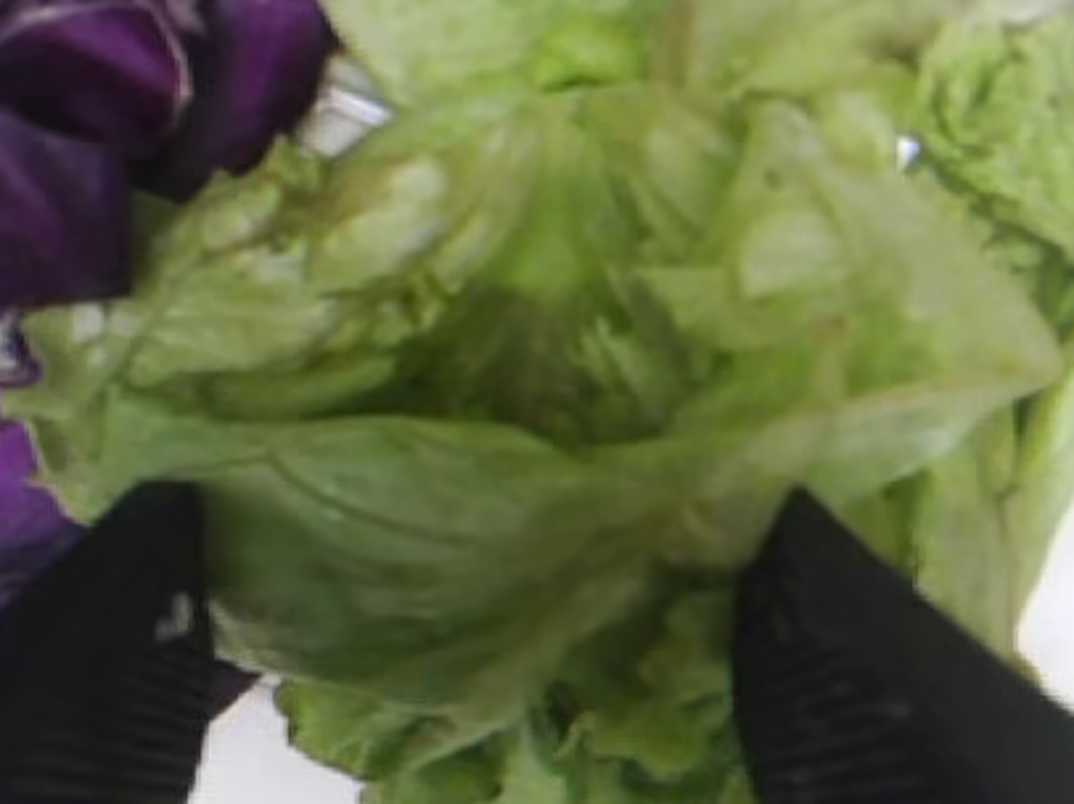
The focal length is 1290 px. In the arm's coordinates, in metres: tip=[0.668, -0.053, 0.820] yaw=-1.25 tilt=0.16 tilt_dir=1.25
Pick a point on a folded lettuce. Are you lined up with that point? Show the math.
Folded lettuce: pixel (601, 323)
Spot straight below the gripper: (473, 587)
Gap right in the image ≈ 0.011 m
Gap up in the image ≈ 0.020 m
Image right, in the arm's axes = (cos(yaw), sin(yaw)) = (cos(-1.25), sin(-1.25)) = (0.315, -0.949)
Image up, in the arm's axes = (-sin(yaw), cos(yaw)) = (0.949, 0.315)
Move = gap right × image right + gap up × image up = 0.011 × (0.315, -0.949) + 0.020 × (0.949, 0.315) = (0.022, -0.004) m
Goal = tip + move = (0.668, -0.053) + (0.022, -0.004) = (0.690, -0.057) m
Length of the move = √(0.022² + (-0.004)²) = 0.022 m
Lined up (within 0.02 m)? 0.022 ≥ 0.02, so no
